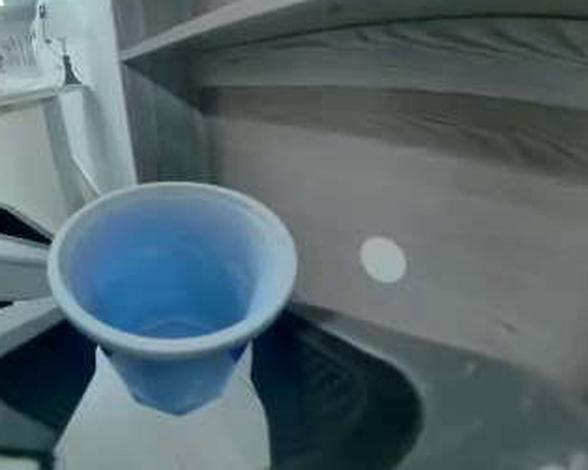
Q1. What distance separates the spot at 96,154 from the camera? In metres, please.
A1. 1.124 metres from the camera.

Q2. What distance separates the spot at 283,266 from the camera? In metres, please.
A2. 0.099 metres from the camera.

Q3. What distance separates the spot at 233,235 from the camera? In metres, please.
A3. 0.112 metres from the camera.

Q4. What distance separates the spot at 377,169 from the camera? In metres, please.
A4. 0.274 metres from the camera.

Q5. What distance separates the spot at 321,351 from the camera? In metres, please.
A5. 0.089 metres from the camera.

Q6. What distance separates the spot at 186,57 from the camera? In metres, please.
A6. 0.345 metres from the camera.

